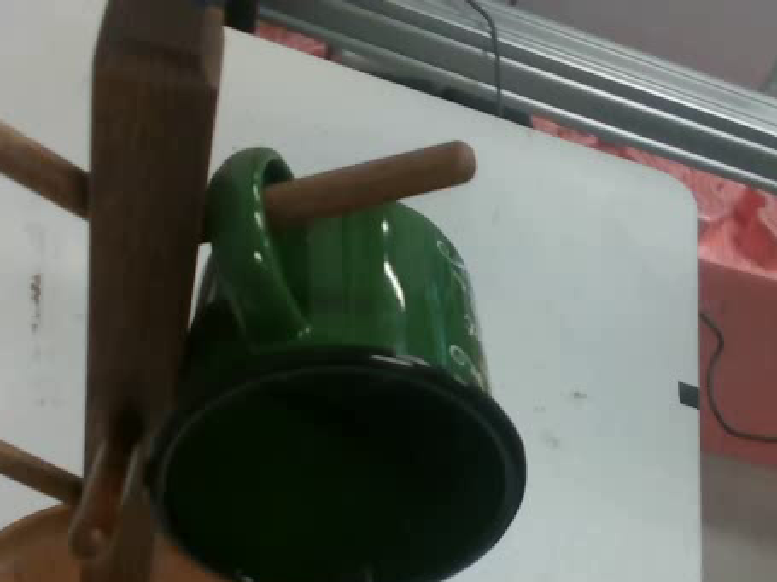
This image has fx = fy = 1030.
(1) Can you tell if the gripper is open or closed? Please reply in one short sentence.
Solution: I can't tell, because no gripper fingers are clearly visible in this view.
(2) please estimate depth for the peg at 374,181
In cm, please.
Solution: 21.8 centimeters
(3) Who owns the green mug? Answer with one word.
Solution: Unknown
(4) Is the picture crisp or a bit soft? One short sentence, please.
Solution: The picture is a bit soft and grainy, with fine details blurred.
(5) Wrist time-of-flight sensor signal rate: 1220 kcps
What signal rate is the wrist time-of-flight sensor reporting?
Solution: 1220 kcps
